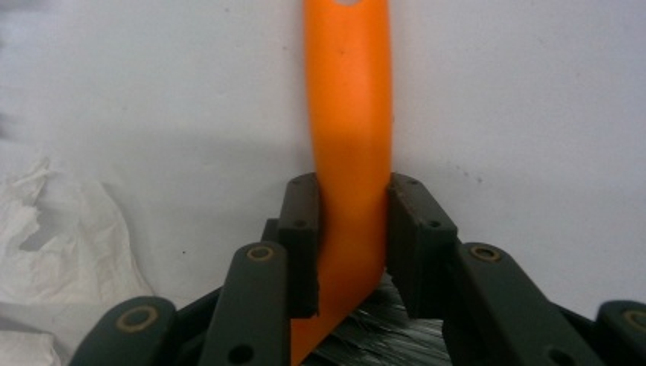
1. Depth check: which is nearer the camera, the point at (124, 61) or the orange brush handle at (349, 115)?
the orange brush handle at (349, 115)
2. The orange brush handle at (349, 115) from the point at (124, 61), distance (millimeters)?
78 millimeters
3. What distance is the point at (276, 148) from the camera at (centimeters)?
10.7 centimeters
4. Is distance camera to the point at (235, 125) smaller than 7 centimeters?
no
